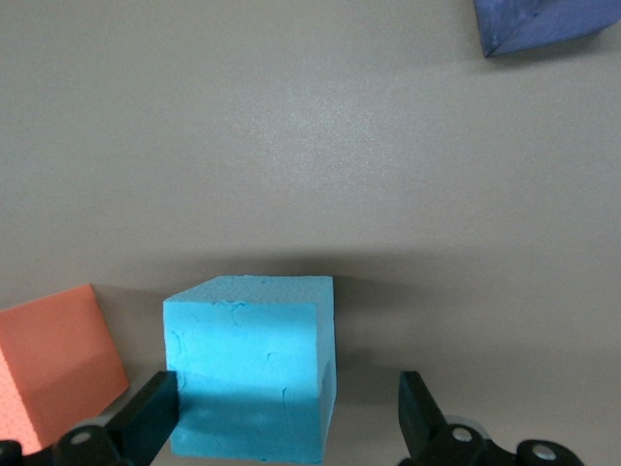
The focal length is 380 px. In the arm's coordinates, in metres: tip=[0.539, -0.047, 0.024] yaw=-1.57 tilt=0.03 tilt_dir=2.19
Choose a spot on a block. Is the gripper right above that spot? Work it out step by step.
Block: at (249, 365)
Going straight down, the gripper lands at: (289, 379)
Gap right in the picture ≈ -0.011 m
Gap up in the picture ≈ 0.021 m
Picture right, in the arm's axes = (cos(yaw), sin(yaw)) = (cos(-1.57), sin(-1.57)) = (0.001, -1.000)
Picture up, in the arm's axes = (-sin(yaw), cos(yaw)) = (1.000, 0.001)
Move = gap right * picture right + gap up * picture up = -0.011 * (0.001, -1.000) + 0.021 * (1.000, 0.001) = (0.021, 0.011) m
New position = tip + move = (0.539, -0.047) + (0.021, 0.011) = (0.560, -0.036) m
Distance to move = sqrt(0.021^2 + 0.011^2) = 0.024 m
Lined up (within 0.02 m)? 0.024 >= 0.02, so no
